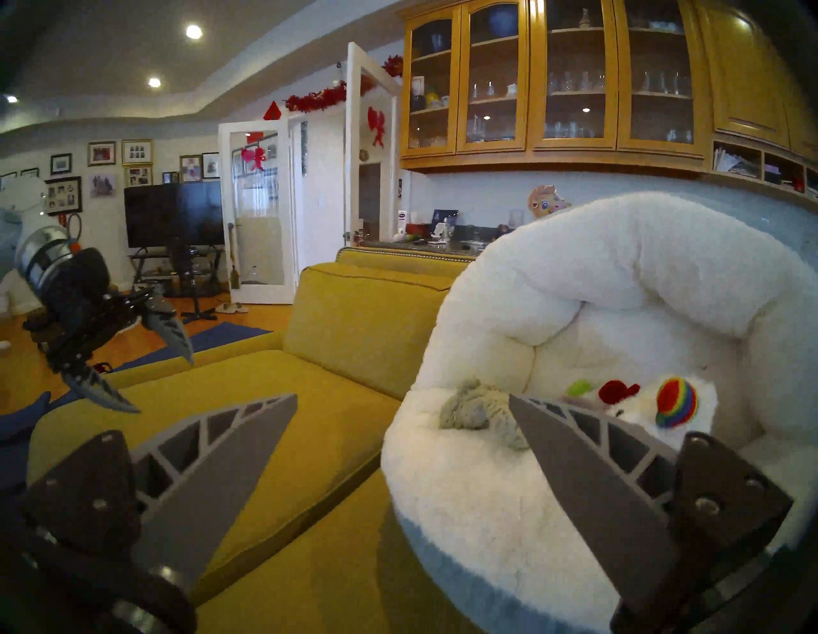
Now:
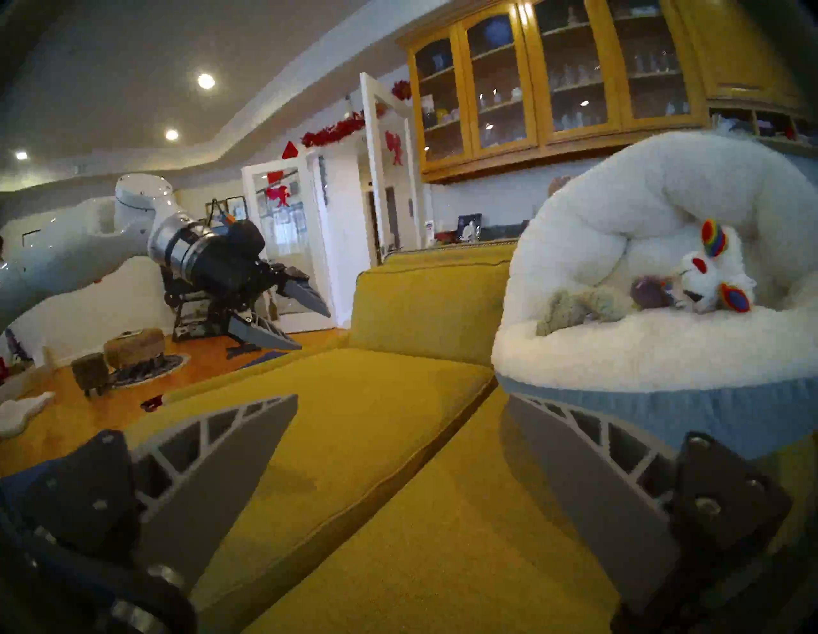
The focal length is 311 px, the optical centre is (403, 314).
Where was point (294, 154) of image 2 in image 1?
[277, 116]
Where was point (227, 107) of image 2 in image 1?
[211, 59]
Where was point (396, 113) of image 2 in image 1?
[384, 90]
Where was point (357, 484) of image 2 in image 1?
[218, 549]
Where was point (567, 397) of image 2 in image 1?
[427, 549]
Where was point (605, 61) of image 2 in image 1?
[612, 72]
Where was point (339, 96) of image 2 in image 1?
[330, 62]
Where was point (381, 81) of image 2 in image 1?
[373, 54]
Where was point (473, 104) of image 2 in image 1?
[465, 94]
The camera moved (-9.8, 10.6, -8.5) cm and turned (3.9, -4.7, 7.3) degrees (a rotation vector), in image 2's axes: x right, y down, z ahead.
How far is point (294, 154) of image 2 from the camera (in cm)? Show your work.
Same point in image 1: (277, 116)
Lens distortion: too large to triangulate
Estimated depth ≈ 354.3 cm
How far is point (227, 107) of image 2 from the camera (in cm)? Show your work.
Same point in image 1: (211, 59)
Lens distortion: too large to triangulate
Estimated depth ≈ 318.5 cm
